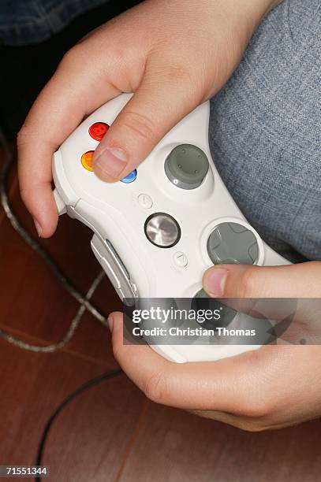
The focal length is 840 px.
Q1. What's the z-distance of the white game controller at 159,216 from the camera (m)? Round it. Digits only.
A1. 0.42

Q2. i need the depth for pixel 185,51
Answer in m. Round it. Digits only.
A2. 0.42

Q3. Measure pixel 185,51 to the white game controller at 159,216, straight line. Answer in m. Round it. Digits only.
A3. 0.08

Q4. From where this photo was taken, how far away is pixel 14,360 (m)? Round it. Digits only.
A4. 0.60

Q5. Let me know the depth of pixel 98,213. Answer in m. Round it. Digits only.
A5. 0.41

Q6. Estimate how far from the lens pixel 304,175 is. Answer in m. Round it. Digits only.
A6. 0.43

Q7. So how far is pixel 98,213 from pixel 304,175 (m)? Round it. Digits only.
A7. 0.11

